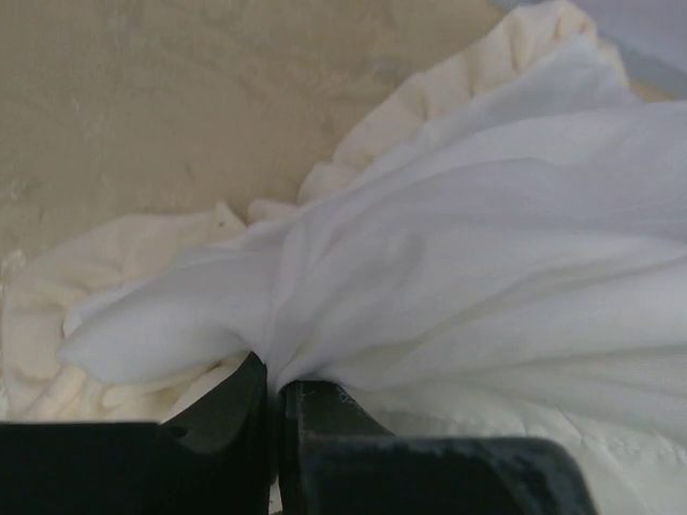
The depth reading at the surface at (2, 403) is 24.0 centimeters.
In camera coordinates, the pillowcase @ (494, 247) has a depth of 15.8 centimeters.
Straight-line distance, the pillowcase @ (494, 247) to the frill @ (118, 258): 20.8 centimeters.
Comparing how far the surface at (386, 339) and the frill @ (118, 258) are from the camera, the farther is the frill @ (118, 258).
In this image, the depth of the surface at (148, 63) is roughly 26.9 centimeters.
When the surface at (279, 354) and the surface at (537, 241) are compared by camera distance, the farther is the surface at (537, 241).
